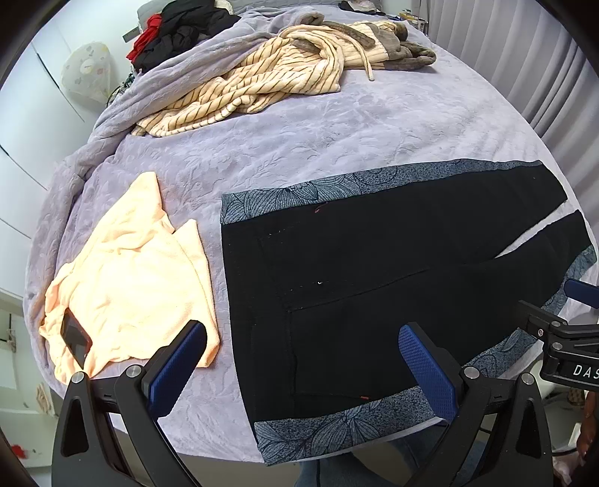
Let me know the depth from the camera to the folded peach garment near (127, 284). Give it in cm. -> 28.7
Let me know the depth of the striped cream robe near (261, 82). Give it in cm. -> 40.5
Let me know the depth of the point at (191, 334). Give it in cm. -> 9.6
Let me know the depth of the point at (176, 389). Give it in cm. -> 7.4
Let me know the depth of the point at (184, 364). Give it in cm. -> 8.4
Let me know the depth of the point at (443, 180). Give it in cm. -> 29.7
